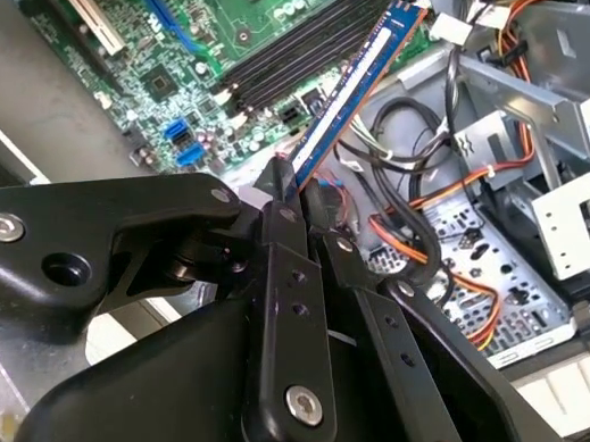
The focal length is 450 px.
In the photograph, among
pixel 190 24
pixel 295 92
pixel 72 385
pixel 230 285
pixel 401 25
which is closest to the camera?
pixel 72 385

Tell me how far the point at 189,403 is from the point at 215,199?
5.6 centimetres

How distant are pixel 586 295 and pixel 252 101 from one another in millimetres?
255

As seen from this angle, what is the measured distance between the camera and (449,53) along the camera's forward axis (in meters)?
0.32

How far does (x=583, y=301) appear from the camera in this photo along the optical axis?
28.3cm

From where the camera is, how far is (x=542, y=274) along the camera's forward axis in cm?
31.1

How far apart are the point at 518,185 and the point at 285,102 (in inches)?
7.54

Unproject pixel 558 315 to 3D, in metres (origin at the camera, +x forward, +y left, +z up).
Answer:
(0.295, -0.166, -0.059)

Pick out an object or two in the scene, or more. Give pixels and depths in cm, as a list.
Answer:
- blue ram (354, 86): 14.4 cm

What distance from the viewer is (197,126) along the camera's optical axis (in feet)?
1.14

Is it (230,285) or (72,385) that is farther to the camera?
(230,285)

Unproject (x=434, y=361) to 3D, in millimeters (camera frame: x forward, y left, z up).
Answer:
(102, -31, -31)

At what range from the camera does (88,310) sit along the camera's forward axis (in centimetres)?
6.6

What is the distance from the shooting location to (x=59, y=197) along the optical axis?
7.9 cm

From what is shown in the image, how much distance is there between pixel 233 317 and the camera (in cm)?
8.1

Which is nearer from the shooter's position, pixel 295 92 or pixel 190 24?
pixel 190 24

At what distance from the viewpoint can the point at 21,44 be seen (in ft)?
0.92

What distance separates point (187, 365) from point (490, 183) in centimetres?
33.0
